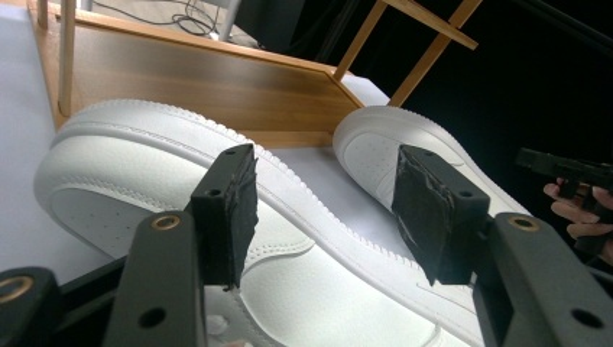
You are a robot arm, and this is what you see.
**Question:** Can you see whether the spot at (136, 180) or the spot at (487, 146) is farther from the camera?
**Answer:** spot at (487, 146)

**Question:** Estimate, in the real 3D scene, the distance from the spot at (378, 208) to the spot at (454, 151). Use cm.
**Answer:** 10.7

**Question:** For this image, is the spot at (378, 208) less than 30cm away from the camera? Return a boolean.
**Answer:** false

**Question:** Estimate depth: the spot at (564, 151). Use cm.
**Answer:** 106.8

**Question:** I want to know how far the spot at (213, 36) is from the camera. Use cm.
**Answer:** 214.8

**Question:** Measured from the camera, is the spot at (454, 151) farther than the spot at (125, 234)? Return a boolean.
**Answer:** true

